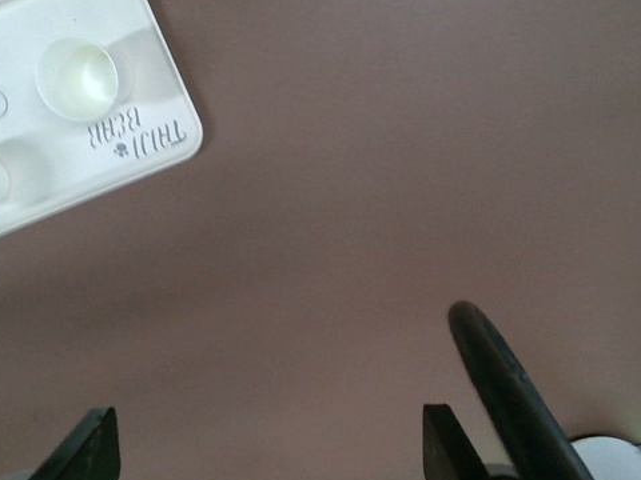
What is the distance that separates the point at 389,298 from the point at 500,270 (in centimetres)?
13.6

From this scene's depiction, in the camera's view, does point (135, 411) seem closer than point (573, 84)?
No

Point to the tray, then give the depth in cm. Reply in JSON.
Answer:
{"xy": [128, 11], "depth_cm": 51.5}

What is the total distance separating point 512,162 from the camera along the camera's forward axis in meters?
0.582

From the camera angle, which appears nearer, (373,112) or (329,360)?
(373,112)

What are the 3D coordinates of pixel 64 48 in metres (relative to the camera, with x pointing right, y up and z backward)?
(-0.267, 0.200, -0.522)

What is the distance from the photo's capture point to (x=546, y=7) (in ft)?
1.741

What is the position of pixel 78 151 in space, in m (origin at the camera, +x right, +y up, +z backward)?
(-0.269, 0.099, -0.561)

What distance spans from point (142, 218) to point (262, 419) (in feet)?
1.002

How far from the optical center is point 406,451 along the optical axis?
2.311 feet

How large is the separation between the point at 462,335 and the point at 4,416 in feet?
2.417

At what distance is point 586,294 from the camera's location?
637mm

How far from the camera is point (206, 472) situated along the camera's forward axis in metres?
0.708

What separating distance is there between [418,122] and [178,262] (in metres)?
0.320

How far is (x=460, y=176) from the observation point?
58.5 cm

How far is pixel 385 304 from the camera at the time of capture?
2.078 ft

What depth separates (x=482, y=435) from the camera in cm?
69.9

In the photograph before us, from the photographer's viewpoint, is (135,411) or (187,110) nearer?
(187,110)
